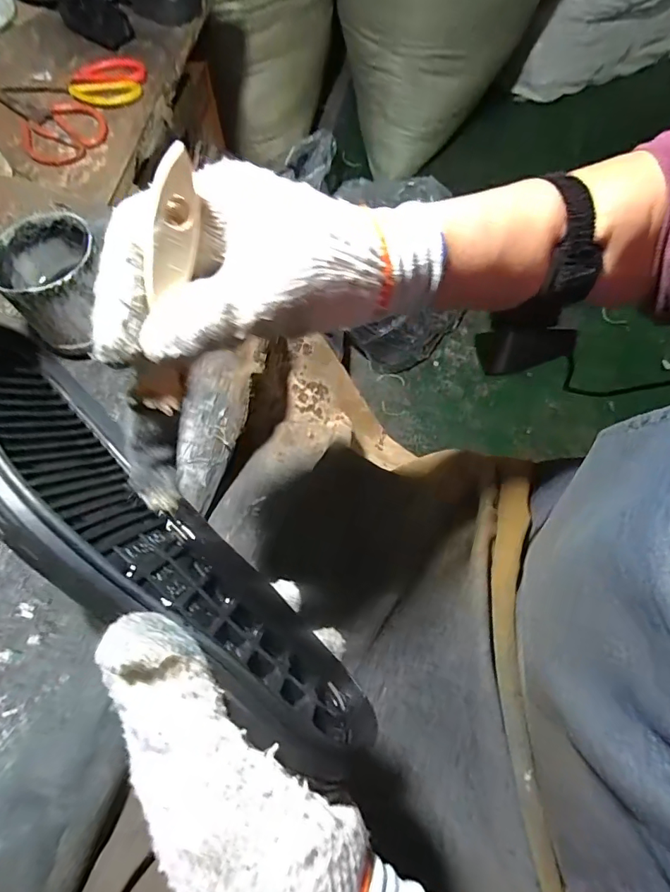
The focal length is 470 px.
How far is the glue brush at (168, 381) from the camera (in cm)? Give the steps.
Opposite edges: (179, 140), (149, 507)
Real span across the line of sight: about 17.3 cm
Span in the image = sqrt((179 - 149)^2 + (507 - 140)^2) = 368 px
Distance from the camera = focal length * real span / span in the image = 470 * 17.3 / 368 = 22.1 cm
